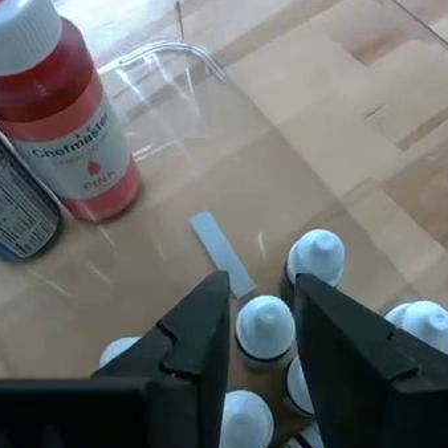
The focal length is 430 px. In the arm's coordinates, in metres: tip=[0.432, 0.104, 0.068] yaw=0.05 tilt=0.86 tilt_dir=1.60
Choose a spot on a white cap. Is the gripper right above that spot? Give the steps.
White cap: pixel (248, 416)
Where the gripper would land: (262, 321)
Offset right in the image ≈ -0.004 m
Offset up in the image ≈ -0.026 m
Image right, in the arm's axes = (cos(yaw), sin(yaw)) = (cos(0.05), sin(0.05)) = (0.999, 0.050)
Image up, in the arm's axes = (-sin(yaw), cos(yaw)) = (-0.050, 0.999)
Move = offset right × image right + offset up × image up = -0.004 × (0.999, 0.050) + (-0.026) × (-0.050, 0.999) = (-0.003, -0.026) m
Goal = tip + move = (0.432, 0.104) + (-0.003, -0.026) = (0.429, 0.078) m
Length of the move = √((-0.003)² + (-0.026)²) = 0.026 m
Lined up (within 0.02 m)? 0.026 ≥ 0.02, so no
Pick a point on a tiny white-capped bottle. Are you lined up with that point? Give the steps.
Tiny white-capped bottle: pixel (298, 402)
Where the gripper would land: (262, 321)
Offset right in the image ≈ 0.013 m
Offset up in the image ≈ -0.021 m
Image right, in the arm's axes = (cos(yaw), sin(yaw)) = (cos(0.05), sin(0.05)) = (0.999, 0.050)
Image up, in the arm's axes = (-sin(yaw), cos(yaw)) = (-0.050, 0.999)
Move = offset right × image right + offset up × image up = 0.013 × (0.999, 0.050) + (-0.021) × (-0.050, 0.999) = (0.014, -0.020) m
Goal = tip + move = (0.432, 0.104) + (0.014, -0.020) = (0.446, 0.084) m
Length of the move = √(0.014² + (-0.020)²) = 0.024 m
Lined up (within 0.02 m)? 0.024 ≥ 0.02, so no
